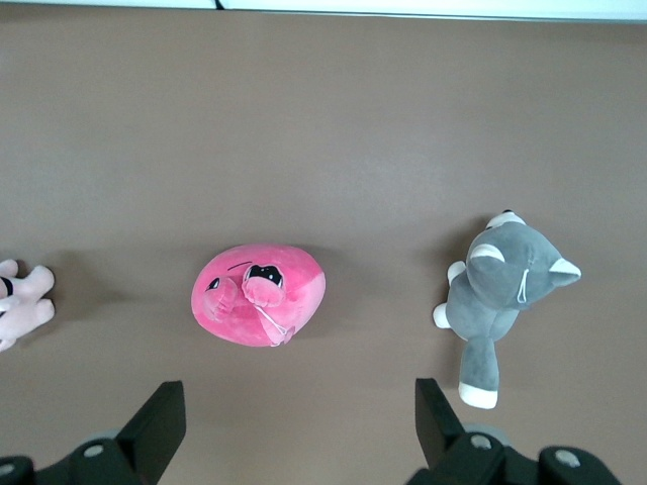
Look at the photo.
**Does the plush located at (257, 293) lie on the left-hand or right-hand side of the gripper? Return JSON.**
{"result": "left"}

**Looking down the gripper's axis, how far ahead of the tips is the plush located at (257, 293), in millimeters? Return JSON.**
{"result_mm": 289}

